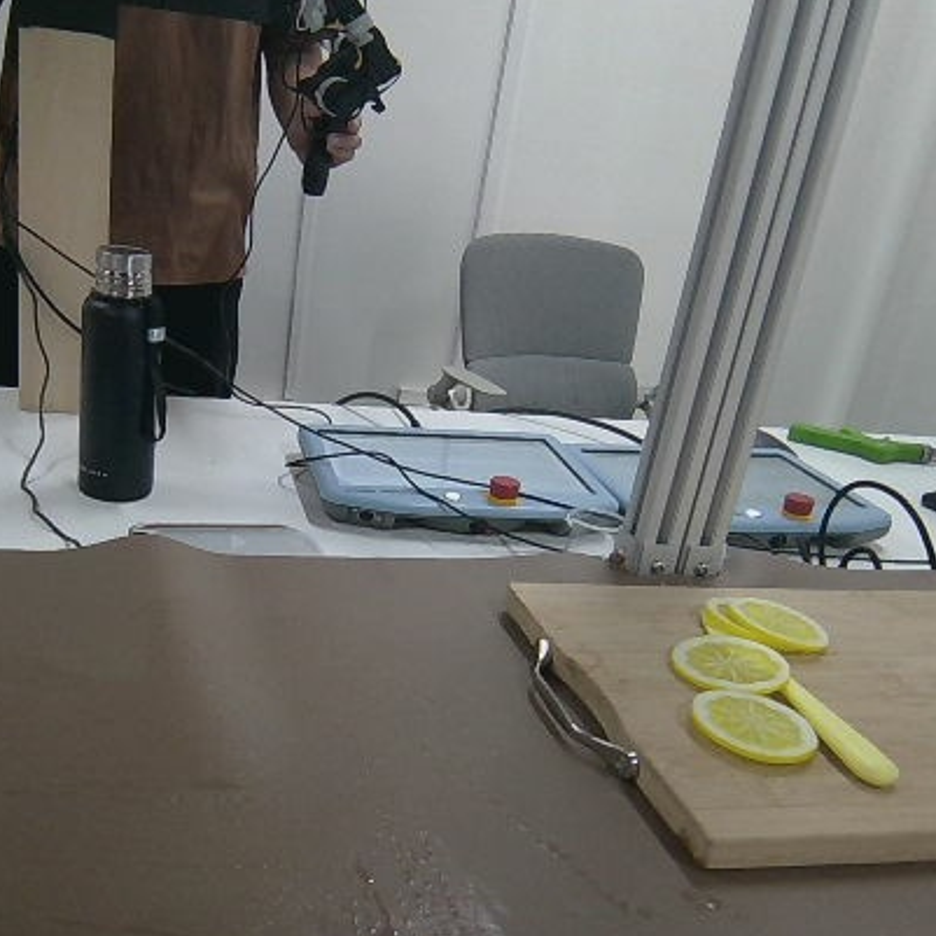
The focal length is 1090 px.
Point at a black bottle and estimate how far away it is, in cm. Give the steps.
Position in the image: (120, 311)
Opposite edges: (121, 246), (121, 500)
Apparent size = 500 - 246 = 254 px
True size ≈ 22.9 cm
Depth = focal length × true size / apparent size = 1090 × 22.9 / 254 = 98.3 cm
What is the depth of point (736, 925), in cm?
42.5
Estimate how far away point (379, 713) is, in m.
0.536
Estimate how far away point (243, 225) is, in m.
1.597
